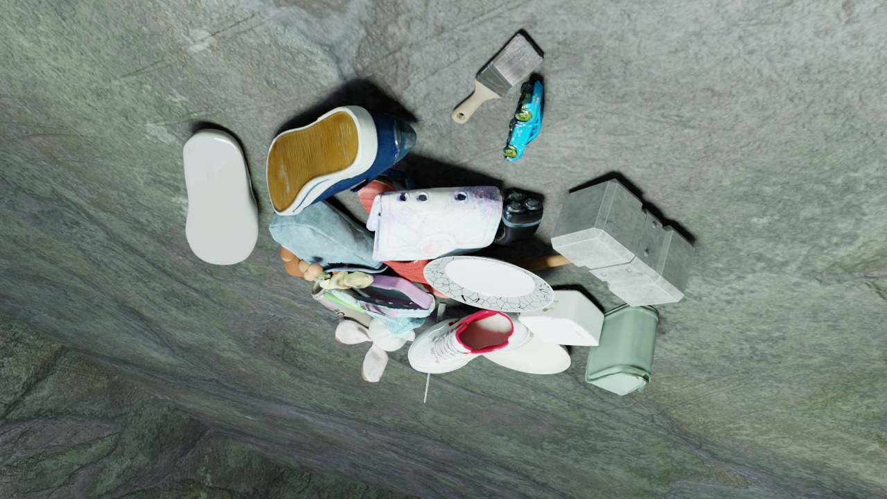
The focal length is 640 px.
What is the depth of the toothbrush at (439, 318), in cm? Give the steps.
Edge pixels: (442, 302), (426, 402)
Real size across the line of sight ≈ 18.5 cm
Size in the image = sqrt((442 - 426)^2 + (402 - 302)^2) = 101 px
Distance = focal length * real size / size in the image = 640 * 18.5 / 101 = 117.2 cm
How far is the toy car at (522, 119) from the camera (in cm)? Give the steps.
Edge pixels: (537, 76), (513, 161)
Real size across the line of sight ≈ 9.5 cm
Size in the image = sqrt((537 - 513)^2 + (161 - 76)^2) = 88 px
Distance = focal length * real size / size in the image = 640 * 9.5 / 88 = 69.1 cm
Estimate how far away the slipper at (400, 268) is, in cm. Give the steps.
Edge pixels: (379, 180), (435, 296)
Real size across the line of sight ≈ 19.3 cm
Size in the image = sqrt((435 - 379)^2 + (296 - 180)^2) = 129 px
Distance = focal length * real size / size in the image = 640 * 19.3 / 129 = 95.8 cm
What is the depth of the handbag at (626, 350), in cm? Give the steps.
Edge pixels: (622, 305), (621, 395)
Real size across the line of sight ≈ 13.8 cm
Size in the image = sqrt((622 - 621)^2 + (395 - 305)^2) = 90 px
Distance = focal length * real size / size in the image = 640 * 13.8 / 90 = 98.1 cm
